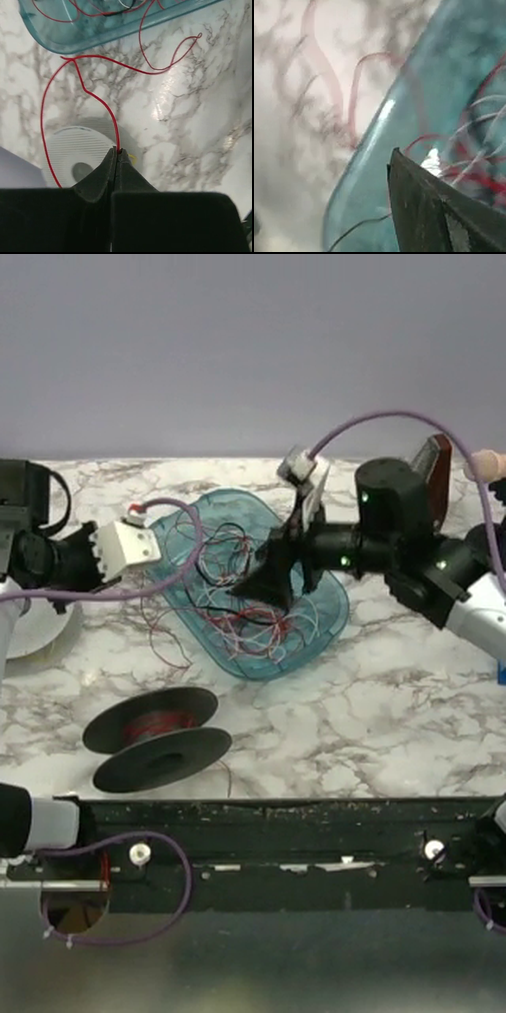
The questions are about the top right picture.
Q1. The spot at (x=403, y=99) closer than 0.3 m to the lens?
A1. no

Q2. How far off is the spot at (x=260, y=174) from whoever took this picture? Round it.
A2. 47 cm

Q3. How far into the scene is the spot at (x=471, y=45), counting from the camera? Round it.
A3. 49 cm

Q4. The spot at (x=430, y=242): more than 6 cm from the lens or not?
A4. yes

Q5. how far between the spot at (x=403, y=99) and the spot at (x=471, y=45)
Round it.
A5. 14 cm

